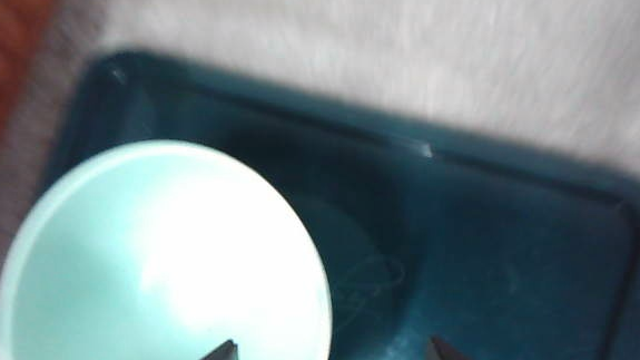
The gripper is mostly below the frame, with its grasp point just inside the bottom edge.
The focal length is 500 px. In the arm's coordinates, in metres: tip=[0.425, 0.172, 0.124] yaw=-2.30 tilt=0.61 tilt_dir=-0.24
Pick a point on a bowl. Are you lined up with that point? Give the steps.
Bowl: at (154, 303)
Going straight down, the gripper lands at: (393, 341)
Offset right in the image ≈ -0.101 m
Offset up in the image ≈ 0.014 m
Image right, in the arm's axes = (cos(yaw), sin(yaw)) = (cos(-2.30), sin(-2.30)) = (-0.666, -0.746)
Image up, in the arm's axes = (-sin(yaw), cos(yaw)) = (0.746, -0.666)
Move = offset right · image right + offset up · image up = -0.101 · (-0.666, -0.746) + 0.014 · (0.746, -0.666) = (0.078, 0.066) m
Target = tip + move = (0.425, 0.172) + (0.078, 0.066) = (0.503, 0.238) m
Distance to move = √(0.078² + 0.066²) = 0.102 m
Lined up (within 0.02 m)? 0.102 ≥ 0.02, so no
